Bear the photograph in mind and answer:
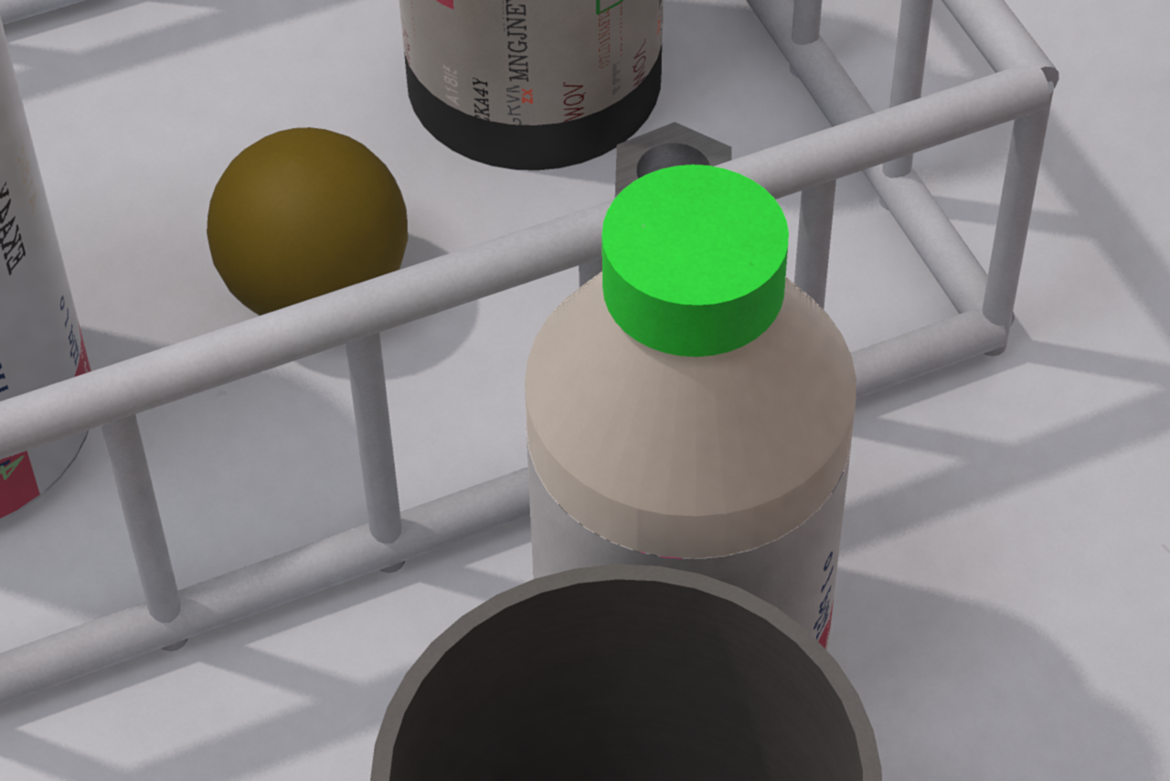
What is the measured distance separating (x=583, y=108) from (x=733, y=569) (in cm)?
17.0

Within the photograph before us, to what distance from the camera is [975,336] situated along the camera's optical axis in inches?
21.87

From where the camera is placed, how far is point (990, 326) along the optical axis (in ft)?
1.826

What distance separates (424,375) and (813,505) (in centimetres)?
14.0

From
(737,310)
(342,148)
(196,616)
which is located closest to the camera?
(737,310)

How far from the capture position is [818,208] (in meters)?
0.500

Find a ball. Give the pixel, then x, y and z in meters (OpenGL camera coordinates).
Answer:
[304,219], at (-0.058, 0.035, -0.540)

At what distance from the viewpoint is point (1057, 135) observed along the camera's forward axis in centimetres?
60.5

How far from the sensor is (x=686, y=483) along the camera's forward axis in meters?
0.432

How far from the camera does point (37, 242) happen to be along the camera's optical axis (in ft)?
1.645

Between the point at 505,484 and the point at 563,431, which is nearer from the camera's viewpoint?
the point at 563,431

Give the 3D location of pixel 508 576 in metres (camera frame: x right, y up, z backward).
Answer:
(-0.015, -0.038, -0.531)

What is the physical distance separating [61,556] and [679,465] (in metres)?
0.162

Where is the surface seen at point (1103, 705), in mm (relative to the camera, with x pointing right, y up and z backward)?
(101, -61, -511)

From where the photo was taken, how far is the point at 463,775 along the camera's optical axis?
1.504ft

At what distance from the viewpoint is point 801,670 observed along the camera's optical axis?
1.408ft

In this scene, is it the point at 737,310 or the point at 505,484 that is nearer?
the point at 737,310

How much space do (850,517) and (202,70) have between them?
0.640ft
